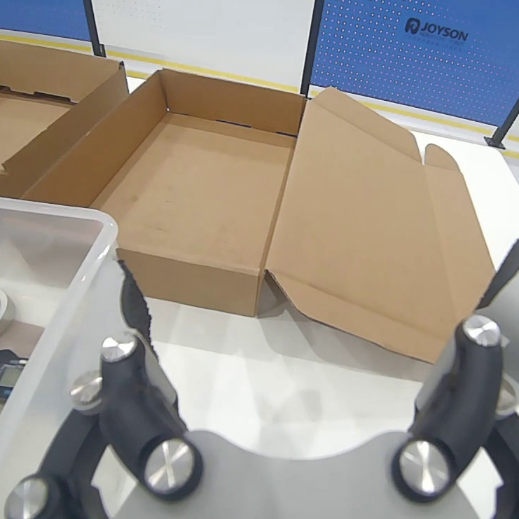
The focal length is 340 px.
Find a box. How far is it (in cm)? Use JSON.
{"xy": [223, 190], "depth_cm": 41.1}
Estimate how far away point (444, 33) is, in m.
2.004
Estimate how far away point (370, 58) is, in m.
2.167
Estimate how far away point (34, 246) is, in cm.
24.9
